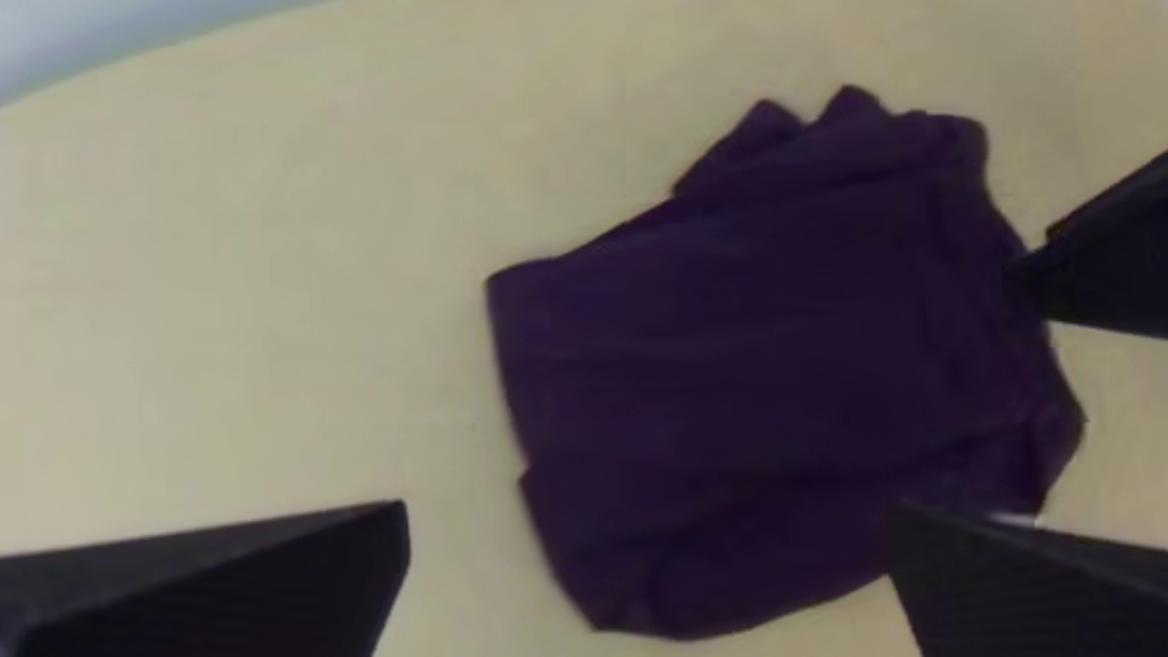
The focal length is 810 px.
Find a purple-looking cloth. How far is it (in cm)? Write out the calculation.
Position in the image: (784, 374)
Edges: (700, 161), (849, 589)
Apparent size = sqrt((849 - 700)^2 + (589 - 161)^2) = 453 px
Real size: about 22.8 cm
Distance = focal length * real size / apparent size = 810 * 22.8 / 453 = 40.8 cm
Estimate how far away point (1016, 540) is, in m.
0.078
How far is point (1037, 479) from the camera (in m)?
0.381
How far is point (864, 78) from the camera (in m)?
0.486
